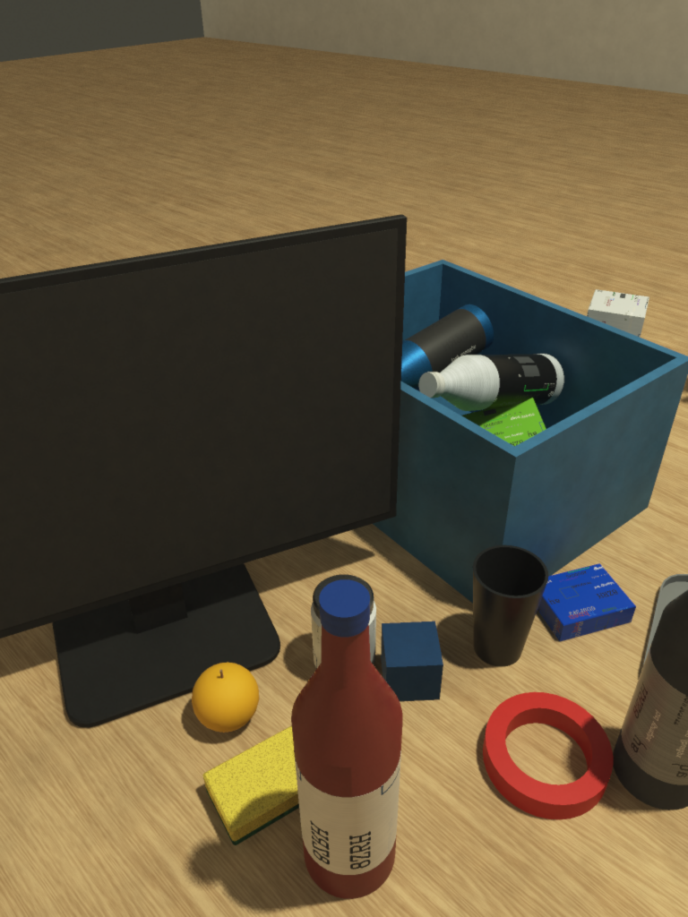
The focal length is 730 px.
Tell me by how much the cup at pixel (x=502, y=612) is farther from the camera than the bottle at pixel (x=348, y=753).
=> That's about 23.1 cm.
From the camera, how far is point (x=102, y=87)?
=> About 360.0 cm.
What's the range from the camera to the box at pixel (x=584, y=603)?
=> Somewhere near 78.7 cm.
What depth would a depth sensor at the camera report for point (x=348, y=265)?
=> Roughly 63.6 cm.
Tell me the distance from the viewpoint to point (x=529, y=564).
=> Roughly 73.0 cm.
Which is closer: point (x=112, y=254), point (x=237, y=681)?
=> I'd say point (x=237, y=681).
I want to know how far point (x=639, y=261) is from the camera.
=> Maybe 165.1 cm.
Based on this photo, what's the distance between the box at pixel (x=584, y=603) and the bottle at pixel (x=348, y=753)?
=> I'd say 41.4 cm.
